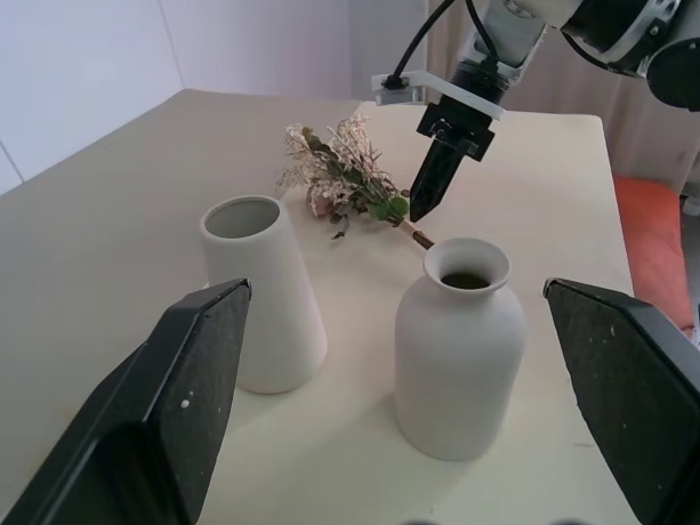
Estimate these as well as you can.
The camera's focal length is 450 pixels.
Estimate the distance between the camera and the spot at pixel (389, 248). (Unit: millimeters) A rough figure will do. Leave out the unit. 470
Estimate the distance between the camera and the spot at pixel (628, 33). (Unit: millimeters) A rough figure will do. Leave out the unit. 312
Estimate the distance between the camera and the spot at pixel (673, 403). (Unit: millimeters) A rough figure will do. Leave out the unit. 63
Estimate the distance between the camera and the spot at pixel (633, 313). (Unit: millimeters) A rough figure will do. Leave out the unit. 74
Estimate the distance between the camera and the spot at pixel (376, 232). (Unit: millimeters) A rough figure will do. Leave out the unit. 494
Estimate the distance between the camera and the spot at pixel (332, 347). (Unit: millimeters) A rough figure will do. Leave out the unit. 374
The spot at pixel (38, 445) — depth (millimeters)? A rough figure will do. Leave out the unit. 324
